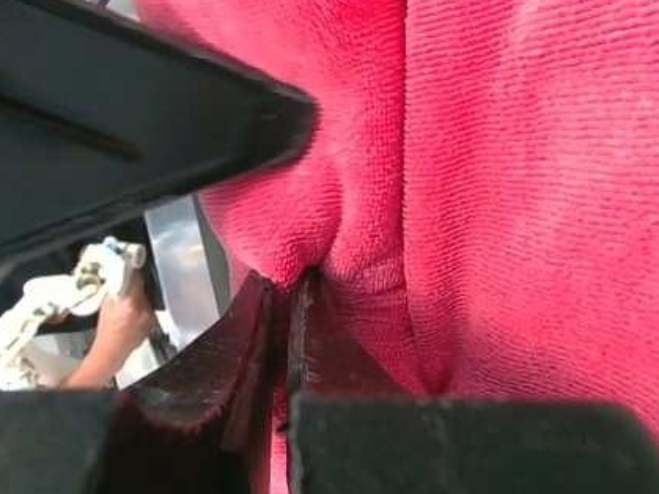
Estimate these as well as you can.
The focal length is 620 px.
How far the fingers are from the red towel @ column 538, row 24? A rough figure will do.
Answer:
roughly 8 cm
